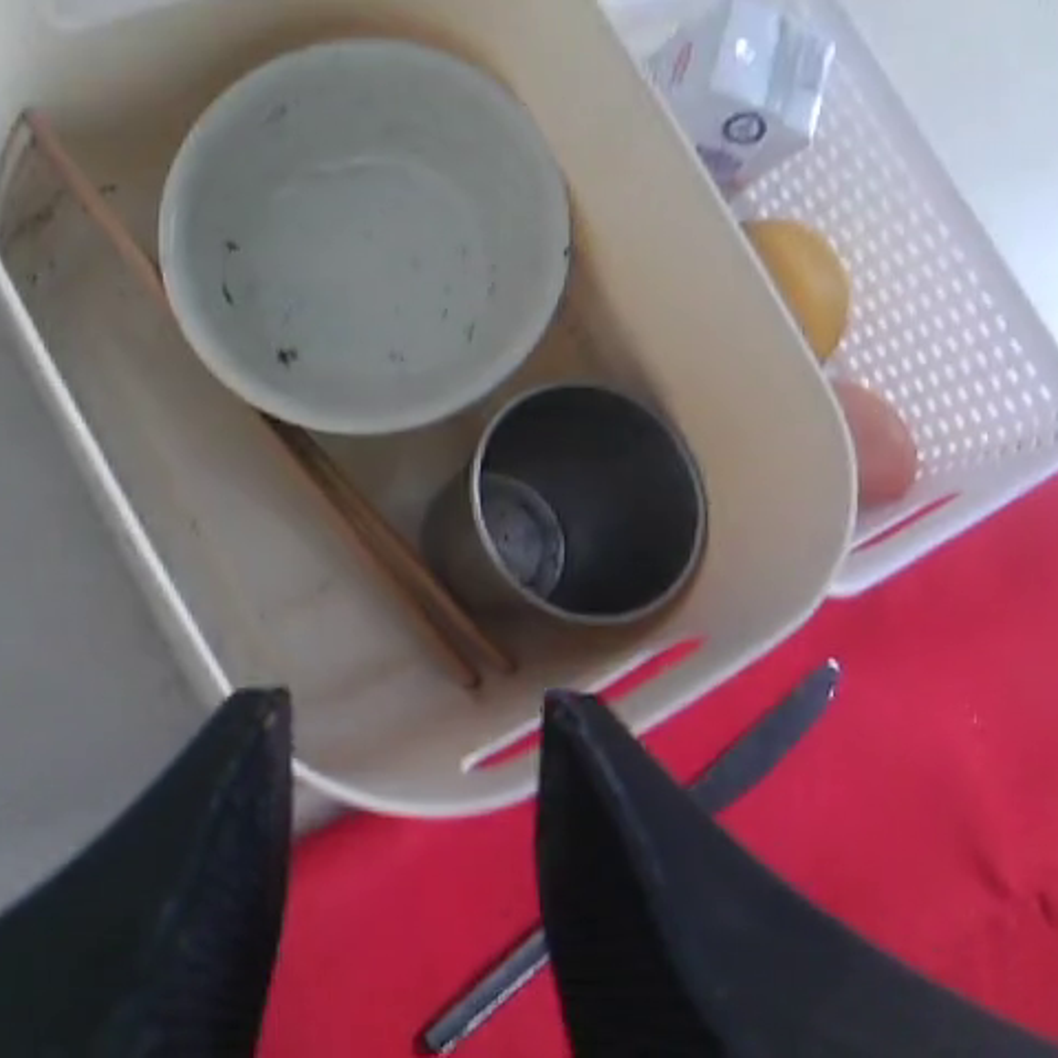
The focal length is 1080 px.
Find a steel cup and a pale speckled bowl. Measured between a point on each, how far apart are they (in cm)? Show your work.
Steel cup: pixel (587, 503), depth ≈ 38.3 cm
Pale speckled bowl: pixel (366, 232), depth ≈ 36.3 cm
Gap across the image ≈ 11.9 cm
Depth gap = 38.3 - 36.3 = 2.0 cm
Distance = √(gap across the image² + depth gap²) = √(11.9² + 2.0²) = 12.1 cm
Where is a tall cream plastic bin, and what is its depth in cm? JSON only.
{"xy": [741, 422], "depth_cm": 31.6}
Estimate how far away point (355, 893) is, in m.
0.339
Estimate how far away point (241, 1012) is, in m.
0.109
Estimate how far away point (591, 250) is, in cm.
34.7
